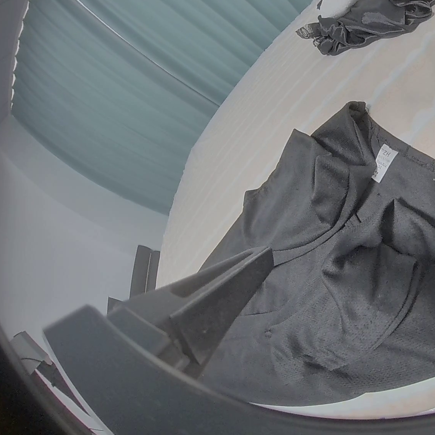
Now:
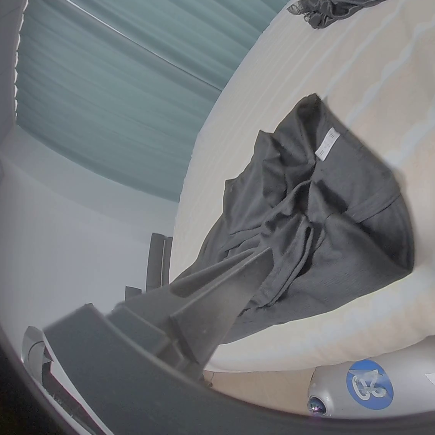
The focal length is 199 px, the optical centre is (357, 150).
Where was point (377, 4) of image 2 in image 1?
[397, 36]
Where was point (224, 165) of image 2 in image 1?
[218, 193]
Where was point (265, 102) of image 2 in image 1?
[267, 131]
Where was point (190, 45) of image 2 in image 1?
[191, 56]
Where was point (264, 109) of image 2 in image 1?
[265, 139]
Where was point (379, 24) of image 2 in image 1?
[403, 60]
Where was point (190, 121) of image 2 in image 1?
[184, 134]
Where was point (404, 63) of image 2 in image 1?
out of view
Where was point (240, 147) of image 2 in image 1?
[237, 178]
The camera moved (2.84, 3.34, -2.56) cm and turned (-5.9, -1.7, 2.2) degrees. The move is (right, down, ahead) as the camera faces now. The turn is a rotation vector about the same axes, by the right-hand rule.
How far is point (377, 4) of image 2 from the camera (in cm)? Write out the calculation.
Same point in image 1: (397, 36)
Lens distortion: too large to triangulate
Estimated depth ≈ 26.4 cm
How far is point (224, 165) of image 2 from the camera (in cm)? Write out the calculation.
Same point in image 1: (218, 193)
Lens distortion: too large to triangulate
Estimated depth ≈ 44.2 cm
